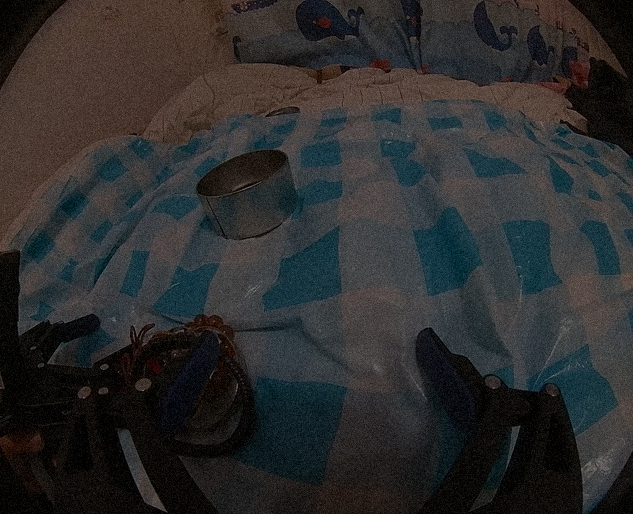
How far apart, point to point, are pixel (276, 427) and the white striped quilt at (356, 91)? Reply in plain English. They're about 76.8 centimetres apart.
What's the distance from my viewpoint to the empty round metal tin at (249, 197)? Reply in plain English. Depth: 19.7 centimetres.
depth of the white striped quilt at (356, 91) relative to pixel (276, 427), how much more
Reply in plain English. The white striped quilt at (356, 91) is 47.0 centimetres farther back.
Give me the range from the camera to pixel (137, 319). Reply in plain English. Approximately 18.6 centimetres.
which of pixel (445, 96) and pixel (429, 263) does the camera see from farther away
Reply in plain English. That's pixel (445, 96).
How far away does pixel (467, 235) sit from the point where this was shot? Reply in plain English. Somewhere near 12.4 centimetres.
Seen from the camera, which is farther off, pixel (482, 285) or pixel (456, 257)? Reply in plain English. Pixel (456, 257) sits farther back.
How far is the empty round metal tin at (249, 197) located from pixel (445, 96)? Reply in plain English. I get 60.5 centimetres.
